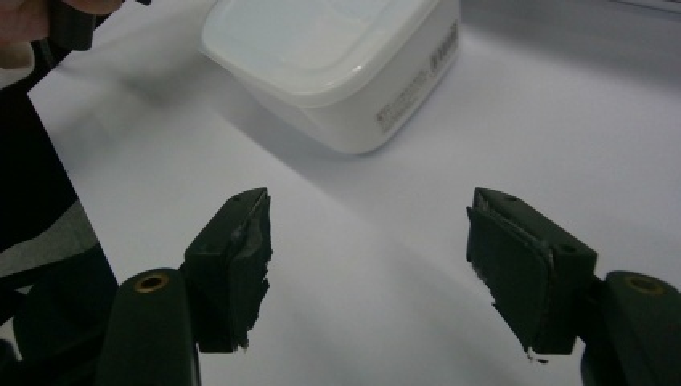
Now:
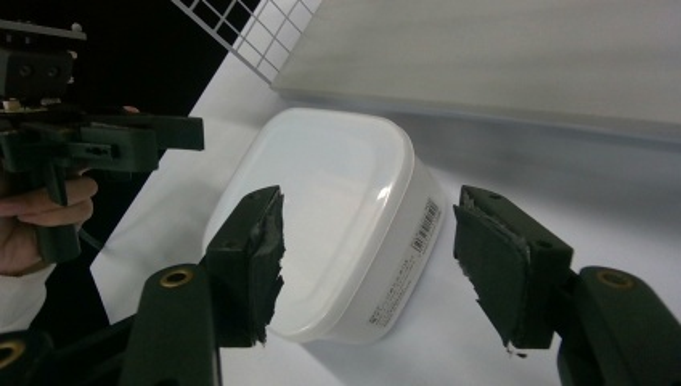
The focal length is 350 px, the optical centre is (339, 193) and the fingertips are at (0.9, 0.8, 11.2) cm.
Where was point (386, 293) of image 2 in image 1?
[397, 95]
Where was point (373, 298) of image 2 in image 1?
[385, 94]
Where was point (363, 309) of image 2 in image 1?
[378, 99]
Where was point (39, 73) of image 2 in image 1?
out of view
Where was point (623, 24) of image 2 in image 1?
out of view
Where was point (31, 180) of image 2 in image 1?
out of view
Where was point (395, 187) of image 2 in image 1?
out of view
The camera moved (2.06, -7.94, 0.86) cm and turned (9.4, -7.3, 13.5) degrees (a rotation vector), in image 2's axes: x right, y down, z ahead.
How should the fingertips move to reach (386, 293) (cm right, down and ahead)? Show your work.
Match in image 1: (397, 95)
Lens distortion: small
Without the rotation = (397, 95) rotated by (-9.4, 7.3, -13.5) degrees = (423, 137)
Parallax in y = 137 − 293 = -156 px
Pixels from centre = 137 − 193 = -56 px
Depth = (focal length × move down − pixels from centre × move ahead) ÷ parallax = (350 × (-7.94) − (-56) × 0.86) ÷ (-156) = (-2779 − (-48.16)) ÷ (-156) = -2730.84 ÷ (-156) = 17.5 cm
Right of the camera = (x − centre x) × depth ÷ focal length = (386 − 339) × 17.5 ÷ 350 = 2.4 cm
Down from the camera = (y − centre y) × depth ÷ focal length = (293 − 193) × 17.5 ÷ 350 = 5.0 cm
Offset = (right, down, depth) − fingertips = (2.4, 5.0, 17.5) − (0.9, 0.8, 11.2) = (1.5, 4.2, 6.3) cm
Between the fingers? no
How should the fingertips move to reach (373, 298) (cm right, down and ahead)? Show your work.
Match in image 1: (385, 94)
Lens distortion: small
Without the rotation = (385, 94) rotated by (-9.4, 7.3, -13.5) degrees = (411, 139)
Parallax in y = 139 − 298 = -159 px
Pixels from centre = 139 − 193 = -54 px
Depth = (focal length × move down − pixels from centre × move ahead) ÷ parallax = (350 × (-7.94) − (-54) × 0.86) ÷ (-159) = (-2779 − (-46.44)) ÷ (-159) = -2732.56 ÷ (-159) = 17.2 cm
Right of the camera = (x − centre x) × depth ÷ focal length = (373 − 339) × 17.2 ÷ 350 = 1.7 cm
Down from the camera = (y − centre y) × depth ÷ focal length = (298 − 193) × 17.2 ÷ 350 = 5.2 cm
Offset = (right, down, depth) − fingertips = (1.7, 5.2, 17.2) − (0.9, 0.8, 11.2) = (0.8, 4.4, 6.0) cm
Between the fingers? no
